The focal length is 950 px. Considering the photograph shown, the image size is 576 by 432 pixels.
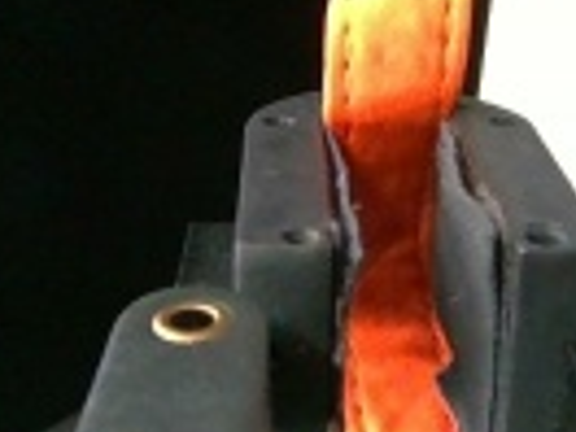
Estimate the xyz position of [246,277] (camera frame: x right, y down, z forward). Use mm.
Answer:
(-3, 5, 79)

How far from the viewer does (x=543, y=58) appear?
577 millimetres

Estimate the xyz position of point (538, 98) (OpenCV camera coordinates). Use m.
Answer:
(0.154, -0.073, 0.577)

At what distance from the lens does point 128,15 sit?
1150 millimetres

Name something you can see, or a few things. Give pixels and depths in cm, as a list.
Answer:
- orange strap (394,41): 10.8 cm

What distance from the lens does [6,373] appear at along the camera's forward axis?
3.796 ft

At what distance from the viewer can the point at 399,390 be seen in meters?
0.118

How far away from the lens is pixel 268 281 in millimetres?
79

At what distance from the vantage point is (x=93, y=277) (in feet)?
3.874

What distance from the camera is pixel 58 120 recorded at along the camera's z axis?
1.137m

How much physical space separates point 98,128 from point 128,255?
0.162 metres

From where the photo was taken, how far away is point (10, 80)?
1111 mm
